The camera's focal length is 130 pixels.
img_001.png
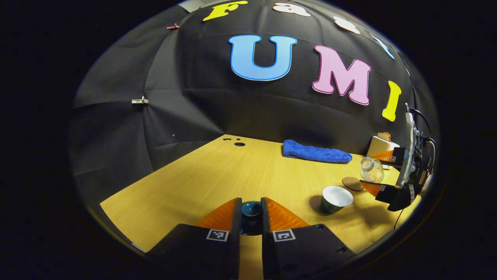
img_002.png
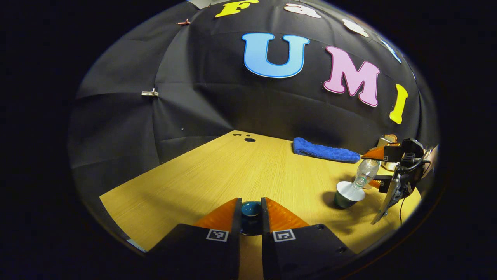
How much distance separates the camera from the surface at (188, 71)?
approximately 54.4cm
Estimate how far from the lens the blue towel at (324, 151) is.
approximately 51.1cm
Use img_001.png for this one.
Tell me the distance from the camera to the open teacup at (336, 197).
approximately 19.3cm
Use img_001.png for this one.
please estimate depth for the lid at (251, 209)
approximately 11.1cm
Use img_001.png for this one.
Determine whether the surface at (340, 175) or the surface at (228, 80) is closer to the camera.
the surface at (340, 175)
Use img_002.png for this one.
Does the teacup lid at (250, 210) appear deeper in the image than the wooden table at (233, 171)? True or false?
false
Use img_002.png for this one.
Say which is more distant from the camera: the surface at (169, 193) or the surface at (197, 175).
the surface at (197, 175)
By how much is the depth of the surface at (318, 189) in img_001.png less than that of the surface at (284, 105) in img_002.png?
30.1cm
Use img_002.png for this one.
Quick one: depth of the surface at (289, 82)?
approximately 50.8cm
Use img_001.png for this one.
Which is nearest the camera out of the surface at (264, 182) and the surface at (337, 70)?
the surface at (264, 182)
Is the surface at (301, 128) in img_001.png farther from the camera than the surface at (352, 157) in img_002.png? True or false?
true
